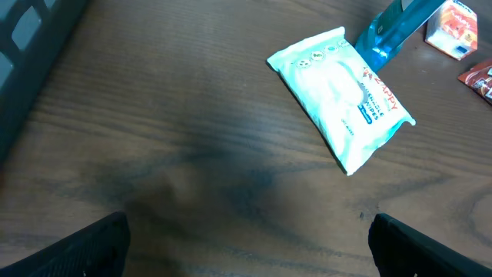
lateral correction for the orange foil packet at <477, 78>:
Right
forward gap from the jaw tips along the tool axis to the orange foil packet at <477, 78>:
9 inches
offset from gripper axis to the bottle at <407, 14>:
5 inches right; 3 inches up
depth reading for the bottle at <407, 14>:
8 inches
